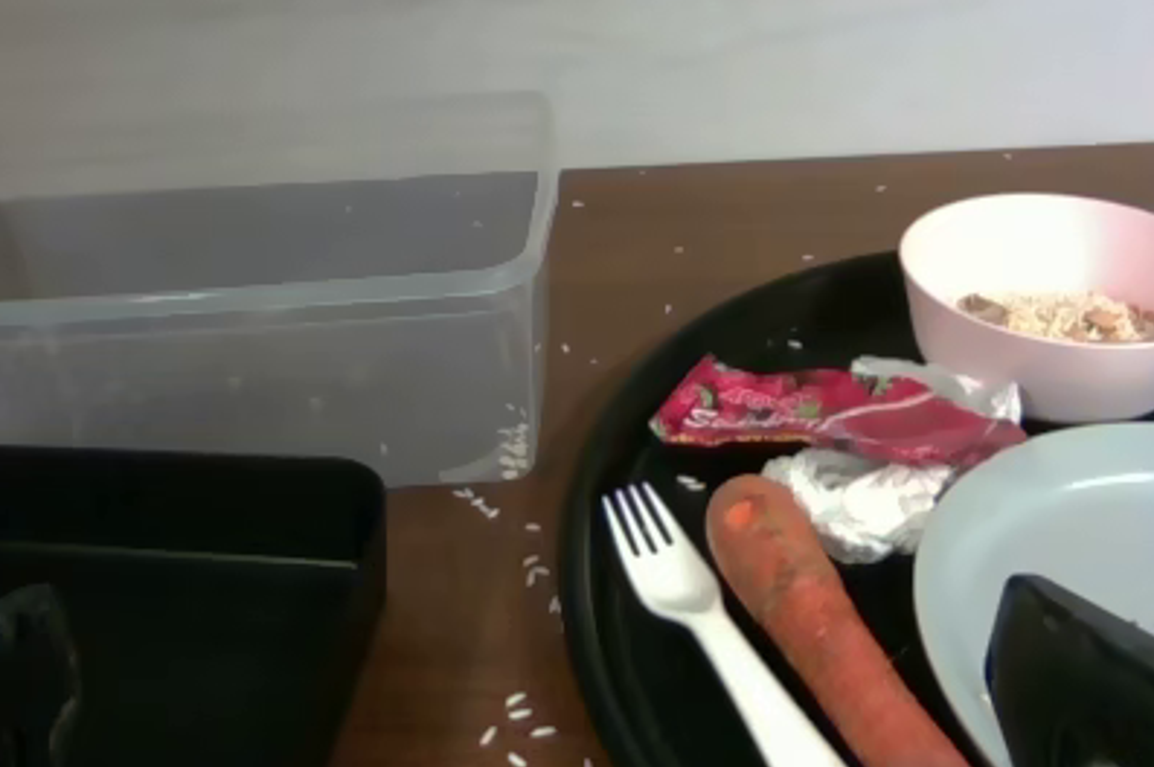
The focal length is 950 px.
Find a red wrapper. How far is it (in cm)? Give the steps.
Position in the image: (882, 416)
Edges: (669, 398), (1022, 431)
Size in the image = sqrt((1022 - 669)**2 + (431 - 398)**2) = 355 px
Physical size ~ 12.8 cm
Distance from the camera = focal length * physical size / size in the image = 950 * 12.8 / 355 = 34.3 cm
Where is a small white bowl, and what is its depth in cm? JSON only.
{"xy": [1007, 242], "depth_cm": 41.6}
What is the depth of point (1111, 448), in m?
0.32
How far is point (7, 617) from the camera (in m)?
0.08
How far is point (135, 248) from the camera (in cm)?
51.4
